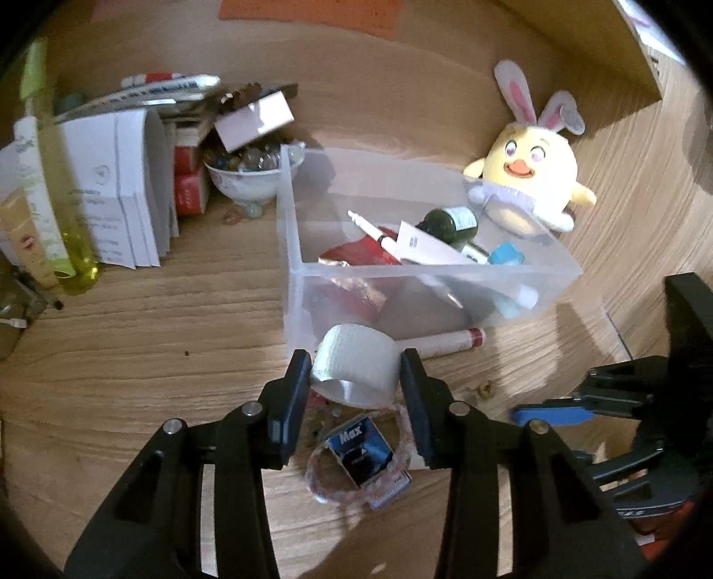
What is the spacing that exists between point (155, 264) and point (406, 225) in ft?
0.69

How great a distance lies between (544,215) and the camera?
0.936 ft

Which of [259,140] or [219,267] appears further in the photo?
[259,140]

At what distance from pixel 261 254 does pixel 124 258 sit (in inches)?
5.04

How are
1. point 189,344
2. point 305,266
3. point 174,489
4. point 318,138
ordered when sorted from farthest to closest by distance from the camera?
point 318,138 > point 189,344 > point 305,266 > point 174,489

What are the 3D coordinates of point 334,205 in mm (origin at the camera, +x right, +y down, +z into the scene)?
(-21, -84, 268)

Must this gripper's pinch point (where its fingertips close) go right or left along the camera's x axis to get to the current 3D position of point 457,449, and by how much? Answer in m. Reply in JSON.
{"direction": "right", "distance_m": 0.029}

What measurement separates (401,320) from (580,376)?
216 mm

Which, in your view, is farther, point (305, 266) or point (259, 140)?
point (259, 140)

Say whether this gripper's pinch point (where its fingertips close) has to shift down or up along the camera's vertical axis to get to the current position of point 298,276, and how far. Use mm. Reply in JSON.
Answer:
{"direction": "up", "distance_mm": 39}

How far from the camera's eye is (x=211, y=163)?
8.46 inches

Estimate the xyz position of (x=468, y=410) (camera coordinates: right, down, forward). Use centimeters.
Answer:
(3.5, 3.8, 7.4)

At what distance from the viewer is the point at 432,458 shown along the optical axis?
0.209 ft

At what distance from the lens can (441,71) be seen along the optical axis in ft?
0.90

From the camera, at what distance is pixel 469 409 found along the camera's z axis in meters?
0.07

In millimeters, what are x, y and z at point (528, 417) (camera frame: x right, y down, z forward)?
(117, 88, 143)

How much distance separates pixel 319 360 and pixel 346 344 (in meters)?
0.01

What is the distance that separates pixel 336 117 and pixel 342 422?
1.085ft

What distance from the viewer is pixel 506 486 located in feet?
0.40

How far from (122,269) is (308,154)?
19.7cm

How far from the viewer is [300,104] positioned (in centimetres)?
27.1

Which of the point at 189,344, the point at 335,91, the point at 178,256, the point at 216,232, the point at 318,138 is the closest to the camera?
the point at 189,344

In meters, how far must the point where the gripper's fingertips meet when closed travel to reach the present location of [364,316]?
0.03

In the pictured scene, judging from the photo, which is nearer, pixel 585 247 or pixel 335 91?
pixel 335 91

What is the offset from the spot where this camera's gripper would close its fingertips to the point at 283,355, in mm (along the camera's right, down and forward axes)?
(-46, 8, 35)

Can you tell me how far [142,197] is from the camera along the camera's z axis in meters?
0.14

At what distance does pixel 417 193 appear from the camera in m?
0.28
